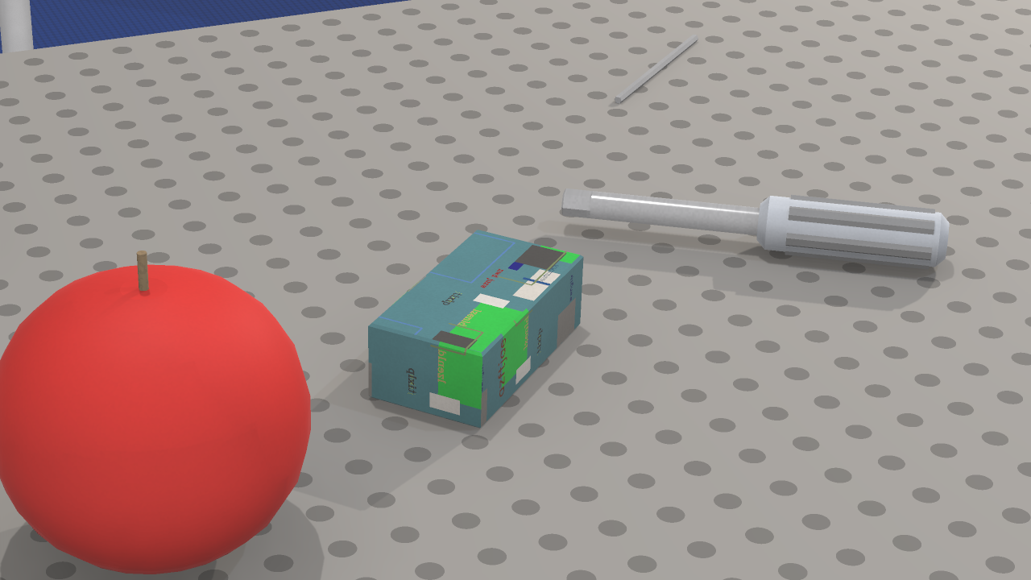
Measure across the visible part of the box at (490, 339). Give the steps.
Real size ≈ 4.4 cm
Edge pixels: (424, 276), (529, 376)
Apparent size = √((529 − 424)² + (376 − 276)²) = 145 px
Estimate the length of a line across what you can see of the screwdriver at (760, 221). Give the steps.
Real size ≈ 13.0 cm
Edge pixels: (562, 201), (947, 240)
Apparent size = √((947 − 562)² + (240 − 201)²) = 387 px
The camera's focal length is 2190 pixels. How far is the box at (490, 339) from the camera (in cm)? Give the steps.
Distance = focal length × real size ÷ apparent size = 2190 × 4.4 ÷ 145 = 66.5 cm
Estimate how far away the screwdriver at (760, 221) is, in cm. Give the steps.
Distance = focal length × real size ÷ apparent size = 2190 × 13.0 ÷ 387 = 73.6 cm
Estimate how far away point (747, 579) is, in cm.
57.9
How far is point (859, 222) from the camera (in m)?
0.729
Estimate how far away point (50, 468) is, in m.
0.535
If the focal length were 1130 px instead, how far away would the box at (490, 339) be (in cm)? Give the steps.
Distance = focal length × real size ÷ apparent size = 1130 × 4.4 ÷ 145 = 34.3 cm
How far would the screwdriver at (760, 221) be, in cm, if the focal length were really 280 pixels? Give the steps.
Distance = focal length × real size ÷ apparent size = 280 × 13.0 ÷ 387 = 9.4 cm
